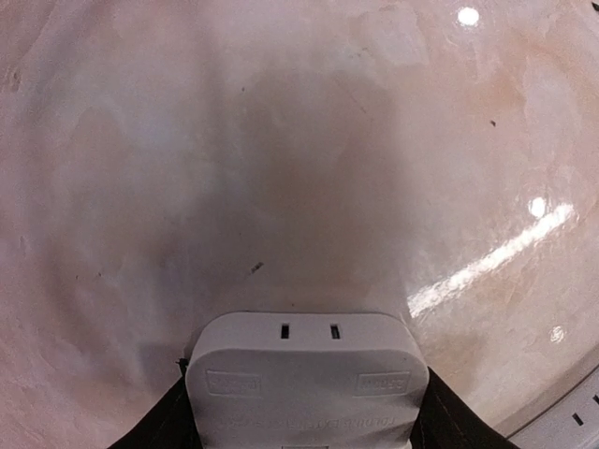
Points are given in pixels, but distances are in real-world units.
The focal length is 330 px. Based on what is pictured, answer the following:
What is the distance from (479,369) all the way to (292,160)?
3.75 inches

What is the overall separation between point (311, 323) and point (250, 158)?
0.044 m

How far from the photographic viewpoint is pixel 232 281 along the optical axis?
0.280 feet

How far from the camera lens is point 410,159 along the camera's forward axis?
0.077 m

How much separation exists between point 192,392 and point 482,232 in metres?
0.089

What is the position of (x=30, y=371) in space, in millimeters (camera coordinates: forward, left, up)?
(97, 115, -62)

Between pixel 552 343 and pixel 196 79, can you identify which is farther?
pixel 552 343

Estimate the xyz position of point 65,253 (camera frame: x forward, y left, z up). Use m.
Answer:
(0.083, 0.071, -0.008)

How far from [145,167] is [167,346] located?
0.054 m

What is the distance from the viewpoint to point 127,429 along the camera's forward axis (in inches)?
4.12

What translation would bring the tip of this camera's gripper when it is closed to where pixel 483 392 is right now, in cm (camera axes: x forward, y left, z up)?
(0.7, -6.8, -1.3)

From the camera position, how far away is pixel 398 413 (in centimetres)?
7.6

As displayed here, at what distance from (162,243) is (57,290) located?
0.151ft

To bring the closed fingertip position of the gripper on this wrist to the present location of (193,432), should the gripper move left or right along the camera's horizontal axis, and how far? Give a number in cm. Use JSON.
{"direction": "left", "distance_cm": 3.3}

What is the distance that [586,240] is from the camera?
0.279 ft

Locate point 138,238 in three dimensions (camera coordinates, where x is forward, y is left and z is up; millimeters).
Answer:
(82, 44, -4)

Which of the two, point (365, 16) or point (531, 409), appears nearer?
point (365, 16)

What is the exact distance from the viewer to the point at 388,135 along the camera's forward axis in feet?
0.248

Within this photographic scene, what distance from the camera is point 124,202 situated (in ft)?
0.259

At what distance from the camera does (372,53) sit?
7.0 cm

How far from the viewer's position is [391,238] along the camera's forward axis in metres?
0.083

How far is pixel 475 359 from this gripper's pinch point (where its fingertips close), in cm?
5.9

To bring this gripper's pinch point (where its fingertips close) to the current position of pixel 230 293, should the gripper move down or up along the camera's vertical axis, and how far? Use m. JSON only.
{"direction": "up", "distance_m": 0.032}

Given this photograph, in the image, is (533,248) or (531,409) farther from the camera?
(531,409)

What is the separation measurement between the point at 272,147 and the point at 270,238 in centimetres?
2.2
